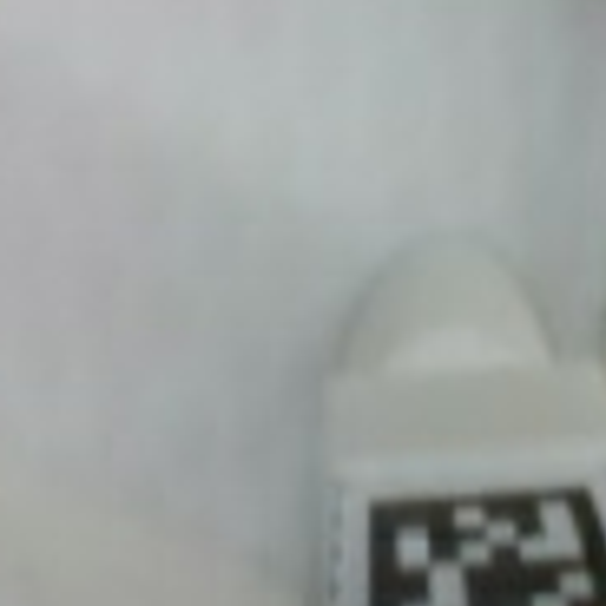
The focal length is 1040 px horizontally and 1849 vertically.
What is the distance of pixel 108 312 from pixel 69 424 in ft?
0.04

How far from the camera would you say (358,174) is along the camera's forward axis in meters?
0.14

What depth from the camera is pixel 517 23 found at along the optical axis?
0.14 m

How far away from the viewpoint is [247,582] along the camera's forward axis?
152 millimetres

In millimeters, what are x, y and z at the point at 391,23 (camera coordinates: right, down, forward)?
(12, -21, 141)

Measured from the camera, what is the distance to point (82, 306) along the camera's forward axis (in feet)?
0.49

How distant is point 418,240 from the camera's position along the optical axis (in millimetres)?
145

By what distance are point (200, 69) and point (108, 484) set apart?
0.121 ft

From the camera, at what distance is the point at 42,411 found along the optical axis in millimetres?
154

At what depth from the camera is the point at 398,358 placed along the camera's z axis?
0.14 metres

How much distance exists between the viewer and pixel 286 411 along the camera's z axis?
0.15 m

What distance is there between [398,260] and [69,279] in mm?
46

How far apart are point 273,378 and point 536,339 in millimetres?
38

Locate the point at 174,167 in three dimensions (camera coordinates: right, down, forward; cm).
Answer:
(-1.7, -1.0, 14.7)

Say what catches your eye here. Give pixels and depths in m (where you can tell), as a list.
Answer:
- tabletop [154, 187]: 0.147 m
- leg [497, 582]
